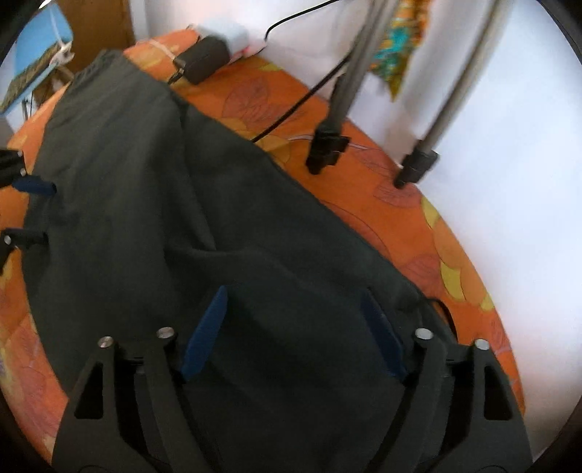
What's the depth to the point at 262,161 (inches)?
Estimated at 7.1 inches.
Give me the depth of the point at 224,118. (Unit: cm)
It's 21.0 centimeters away.
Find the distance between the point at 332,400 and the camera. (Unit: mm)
110 millimeters.
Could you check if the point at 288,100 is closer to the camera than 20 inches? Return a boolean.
True
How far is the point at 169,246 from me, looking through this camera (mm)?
147 millimeters.
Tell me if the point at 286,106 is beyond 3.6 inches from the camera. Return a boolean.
True
